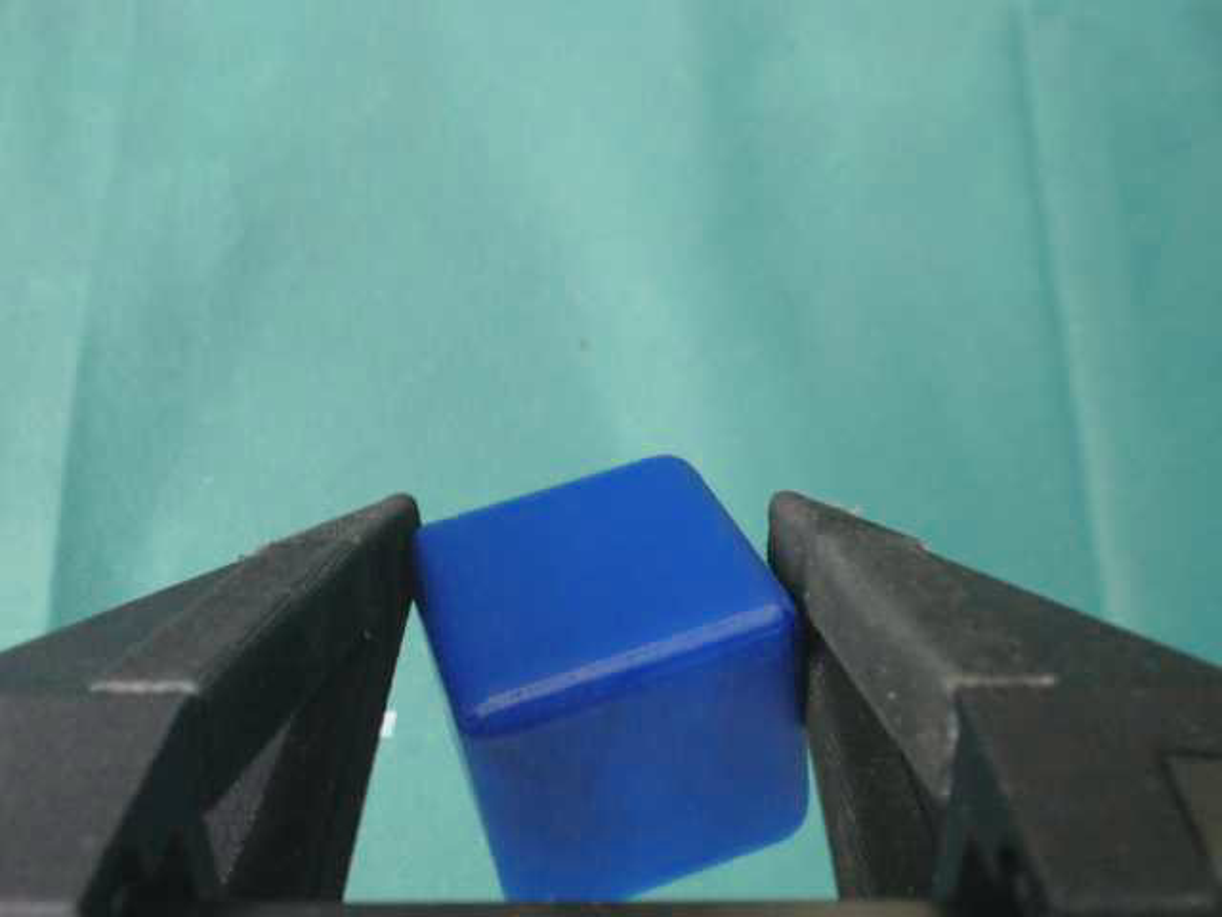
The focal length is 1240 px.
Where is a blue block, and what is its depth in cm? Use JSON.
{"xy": [617, 639], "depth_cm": 11.4}
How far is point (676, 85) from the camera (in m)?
0.325
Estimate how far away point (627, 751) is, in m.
0.116
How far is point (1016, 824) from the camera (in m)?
0.079
